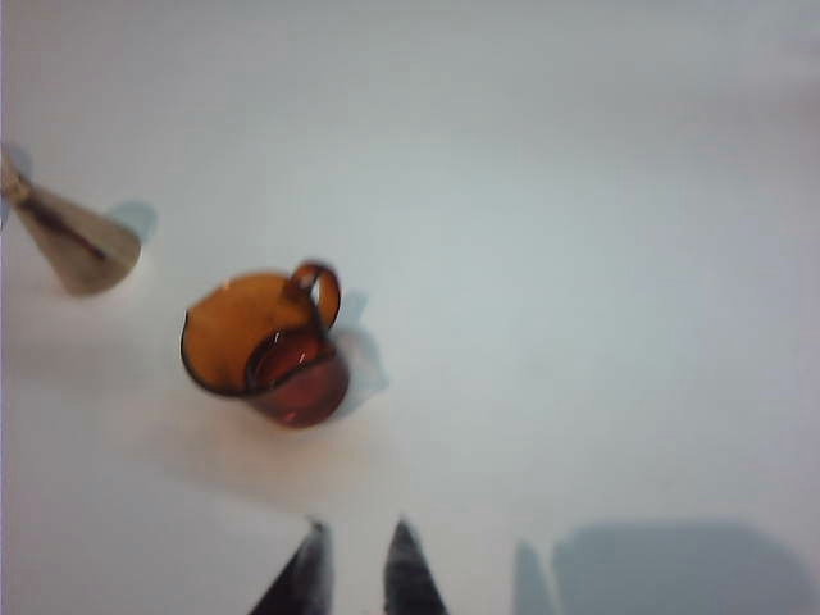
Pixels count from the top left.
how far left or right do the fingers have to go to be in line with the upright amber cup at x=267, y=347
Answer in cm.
Left 6.9 centimeters.
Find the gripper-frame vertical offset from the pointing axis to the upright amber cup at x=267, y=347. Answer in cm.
Down 8.7 centimeters.
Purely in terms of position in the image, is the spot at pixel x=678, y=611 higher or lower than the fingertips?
Lower.
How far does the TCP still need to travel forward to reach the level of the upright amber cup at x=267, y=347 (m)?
About 0.172 meters.
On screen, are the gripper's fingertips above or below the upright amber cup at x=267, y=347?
Below.
